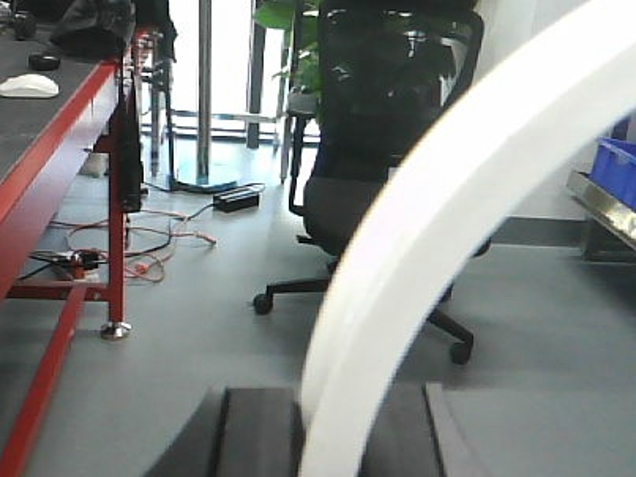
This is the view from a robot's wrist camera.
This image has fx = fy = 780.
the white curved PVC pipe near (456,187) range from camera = 7.6 centimeters
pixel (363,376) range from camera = 8.1 centimeters
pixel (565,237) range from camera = 290.5 centimeters
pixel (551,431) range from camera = 189.5 centimeters
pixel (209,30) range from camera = 287.9 centimeters
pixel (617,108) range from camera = 7.5 centimeters
